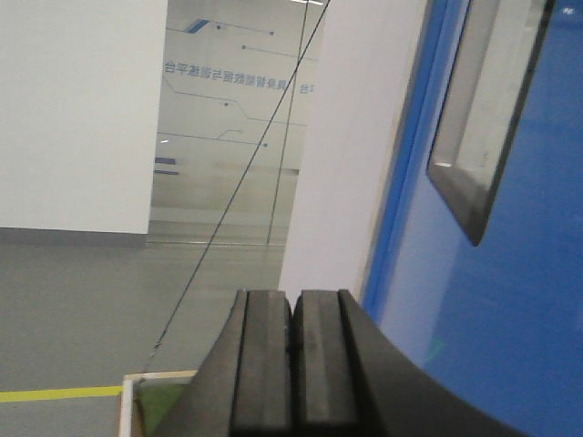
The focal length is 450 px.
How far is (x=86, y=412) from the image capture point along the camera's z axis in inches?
64.67

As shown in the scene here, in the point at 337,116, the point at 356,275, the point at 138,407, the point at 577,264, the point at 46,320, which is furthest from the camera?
the point at 46,320

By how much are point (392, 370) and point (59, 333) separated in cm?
232.6

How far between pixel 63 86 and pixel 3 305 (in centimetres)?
130.0

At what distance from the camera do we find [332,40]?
3.992 ft

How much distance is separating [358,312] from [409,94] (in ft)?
3.048

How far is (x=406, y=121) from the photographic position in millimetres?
981

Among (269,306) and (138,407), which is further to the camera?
(138,407)

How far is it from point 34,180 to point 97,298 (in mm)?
941

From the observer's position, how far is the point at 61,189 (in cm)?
284.9

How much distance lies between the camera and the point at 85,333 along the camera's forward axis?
209.2 centimetres

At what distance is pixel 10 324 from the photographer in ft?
6.799

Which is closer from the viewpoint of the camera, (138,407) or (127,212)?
(138,407)

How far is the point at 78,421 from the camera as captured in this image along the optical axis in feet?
5.250

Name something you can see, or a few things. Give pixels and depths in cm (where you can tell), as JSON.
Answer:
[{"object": "grey-framed window", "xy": [483, 117]}, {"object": "white panel", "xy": [351, 137], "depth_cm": 124.8}]

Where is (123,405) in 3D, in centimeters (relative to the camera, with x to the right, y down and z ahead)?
(-58.8, 70.2, 158.1)

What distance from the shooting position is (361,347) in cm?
8.4

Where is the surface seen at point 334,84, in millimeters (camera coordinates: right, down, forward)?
(122, -345, 1281)
